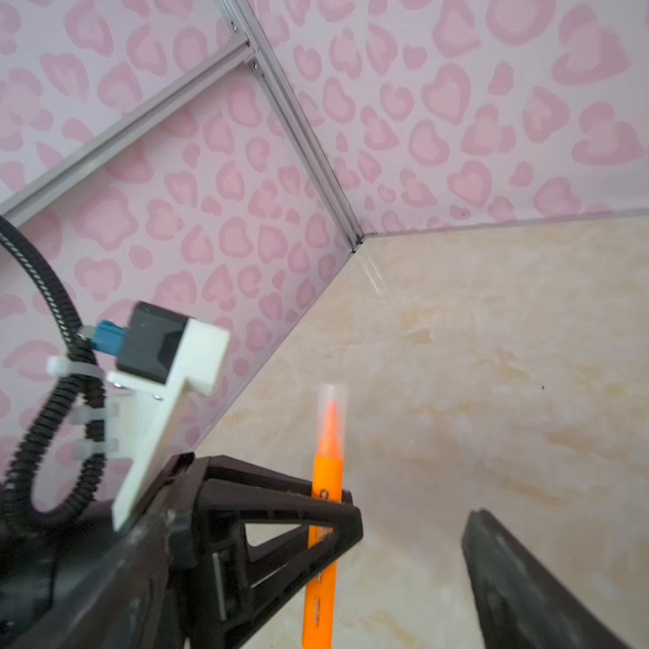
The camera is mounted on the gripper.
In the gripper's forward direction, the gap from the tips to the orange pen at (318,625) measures 3.6 cm.
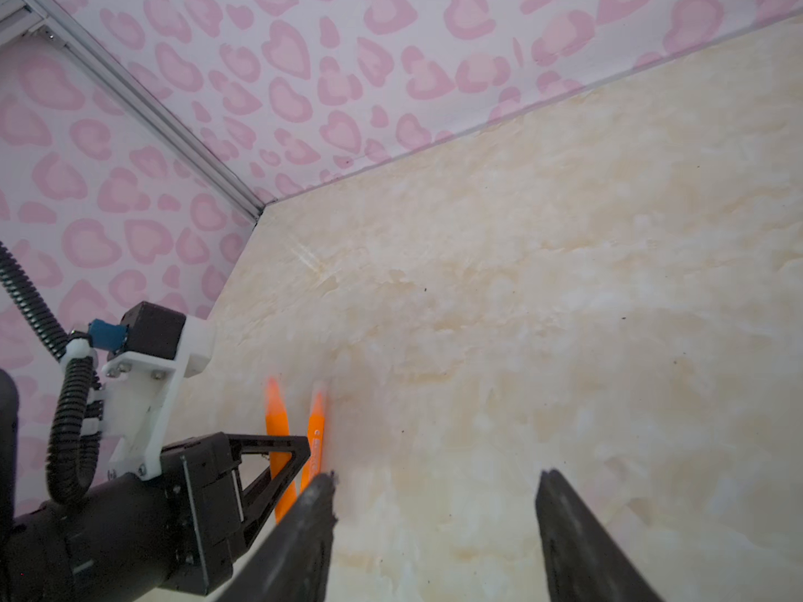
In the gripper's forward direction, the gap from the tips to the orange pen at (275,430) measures 13.9 cm.
